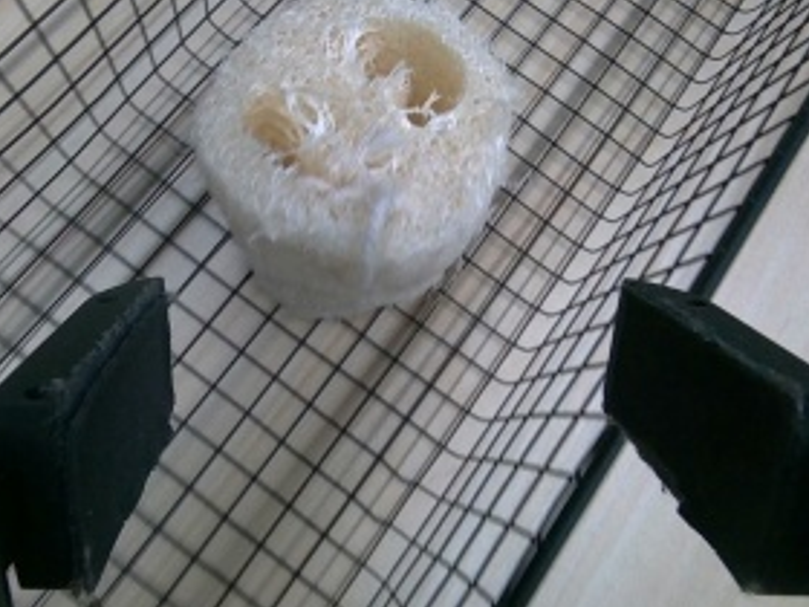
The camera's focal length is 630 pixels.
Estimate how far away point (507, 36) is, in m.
0.219
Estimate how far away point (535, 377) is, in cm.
19.3
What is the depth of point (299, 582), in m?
0.173
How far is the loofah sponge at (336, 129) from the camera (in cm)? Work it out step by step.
True size ~ 6.0 cm
Opposite edges: (246, 39), (460, 254)
Size in the image = sqrt((460 - 246)**2 + (254 - 39)**2) = 303 px
Depth = focal length * true size / size in the image = 630 * 6.0 / 303 = 12.5 cm
